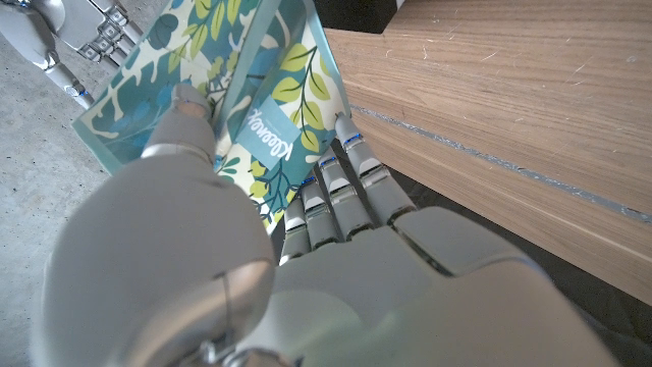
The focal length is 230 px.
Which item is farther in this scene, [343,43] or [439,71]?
[343,43]

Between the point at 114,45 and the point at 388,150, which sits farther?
the point at 388,150

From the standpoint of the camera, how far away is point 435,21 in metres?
0.241

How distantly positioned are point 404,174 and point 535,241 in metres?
0.320

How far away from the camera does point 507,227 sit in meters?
0.526

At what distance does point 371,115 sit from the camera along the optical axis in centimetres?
51.8

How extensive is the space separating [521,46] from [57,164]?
1311 mm

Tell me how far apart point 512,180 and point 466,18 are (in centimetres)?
27.3

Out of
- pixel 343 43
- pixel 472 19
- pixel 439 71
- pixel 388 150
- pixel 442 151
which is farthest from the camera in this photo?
pixel 388 150

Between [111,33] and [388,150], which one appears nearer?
[111,33]

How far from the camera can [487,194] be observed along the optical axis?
0.465 metres

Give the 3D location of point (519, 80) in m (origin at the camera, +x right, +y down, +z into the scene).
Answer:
(0.203, -0.103, 0.234)

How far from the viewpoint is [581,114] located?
0.222 meters

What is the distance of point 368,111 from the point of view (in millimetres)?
510

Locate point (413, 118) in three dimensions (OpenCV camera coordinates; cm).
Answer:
(16.9, -11.8, 41.8)

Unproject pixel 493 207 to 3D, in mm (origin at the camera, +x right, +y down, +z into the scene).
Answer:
(373, 37, 493)

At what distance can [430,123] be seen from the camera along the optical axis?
39.6 centimetres

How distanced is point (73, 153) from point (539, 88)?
129.0 centimetres

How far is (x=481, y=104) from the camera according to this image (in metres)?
0.290

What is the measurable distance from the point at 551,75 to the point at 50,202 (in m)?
1.394

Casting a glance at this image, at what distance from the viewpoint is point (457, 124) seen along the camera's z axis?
0.350 metres

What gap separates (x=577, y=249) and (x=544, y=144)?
0.936 feet

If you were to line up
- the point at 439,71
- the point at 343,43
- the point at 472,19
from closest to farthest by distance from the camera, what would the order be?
the point at 472,19
the point at 439,71
the point at 343,43
